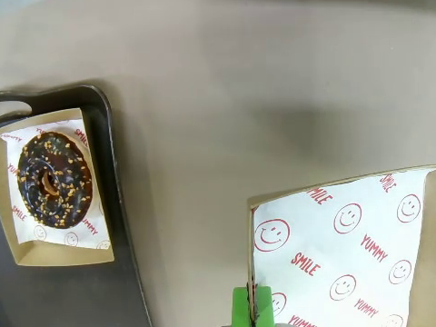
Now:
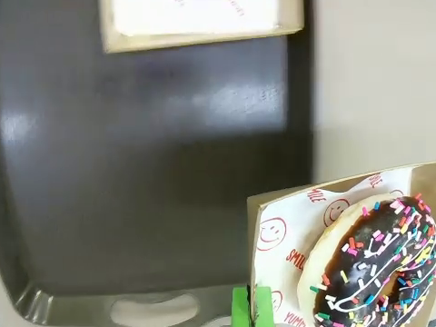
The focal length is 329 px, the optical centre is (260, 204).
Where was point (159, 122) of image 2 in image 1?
[67, 288]
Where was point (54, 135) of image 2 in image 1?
[15, 283]
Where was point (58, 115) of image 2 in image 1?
[15, 273]
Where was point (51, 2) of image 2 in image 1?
out of view
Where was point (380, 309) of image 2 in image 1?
out of view
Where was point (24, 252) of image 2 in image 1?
out of view
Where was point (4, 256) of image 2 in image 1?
out of view
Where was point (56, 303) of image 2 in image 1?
out of view
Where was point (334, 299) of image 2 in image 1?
out of view
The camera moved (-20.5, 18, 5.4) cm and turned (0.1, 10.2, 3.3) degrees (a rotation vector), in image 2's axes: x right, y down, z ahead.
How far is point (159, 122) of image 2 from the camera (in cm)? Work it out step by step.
In image 1: (67, 288)
Lens distortion: too large to triangulate
Depth ≈ 24.1 cm
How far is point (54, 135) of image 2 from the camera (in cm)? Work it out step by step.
In image 1: (15, 283)
Lens distortion: too large to triangulate
Depth ≈ 22.6 cm
